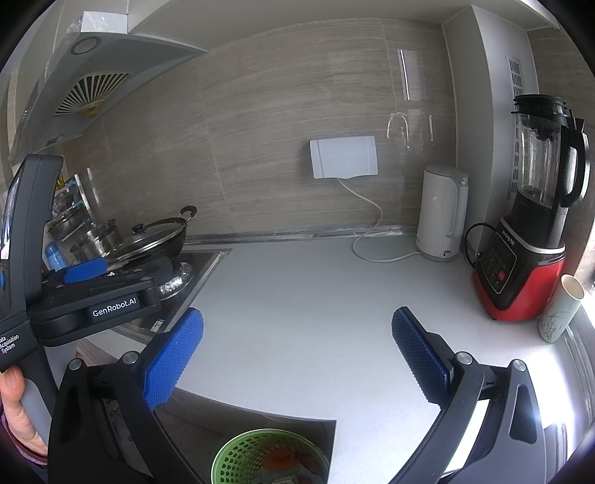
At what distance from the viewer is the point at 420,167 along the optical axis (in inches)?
24.03

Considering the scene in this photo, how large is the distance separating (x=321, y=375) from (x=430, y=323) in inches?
9.99

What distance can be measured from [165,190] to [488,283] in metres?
1.106

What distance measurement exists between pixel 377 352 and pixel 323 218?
48.3 centimetres

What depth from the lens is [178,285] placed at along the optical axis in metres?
0.653

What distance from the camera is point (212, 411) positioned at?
37.8 centimetres

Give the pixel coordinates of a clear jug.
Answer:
(528,238)

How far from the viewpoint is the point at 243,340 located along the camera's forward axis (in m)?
0.465

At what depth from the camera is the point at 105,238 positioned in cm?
66.4

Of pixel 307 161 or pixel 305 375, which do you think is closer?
pixel 305 375

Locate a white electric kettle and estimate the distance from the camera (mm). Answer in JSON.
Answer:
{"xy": [443, 216], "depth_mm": 507}

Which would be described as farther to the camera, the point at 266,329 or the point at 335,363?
the point at 266,329

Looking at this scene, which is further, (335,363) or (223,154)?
(223,154)

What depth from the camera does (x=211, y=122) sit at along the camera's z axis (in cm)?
64.3

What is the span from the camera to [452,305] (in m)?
0.433

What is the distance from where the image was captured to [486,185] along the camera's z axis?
42.2 centimetres

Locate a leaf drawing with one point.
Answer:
[558, 313]

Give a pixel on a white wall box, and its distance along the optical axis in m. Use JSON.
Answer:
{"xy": [344, 156], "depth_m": 0.598}

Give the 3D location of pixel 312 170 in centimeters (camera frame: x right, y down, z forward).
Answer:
(4.8, -23.1, 68.5)

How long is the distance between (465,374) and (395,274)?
1.818ft

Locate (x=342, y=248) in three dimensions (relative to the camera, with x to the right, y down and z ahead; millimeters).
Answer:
(144, 11, 718)
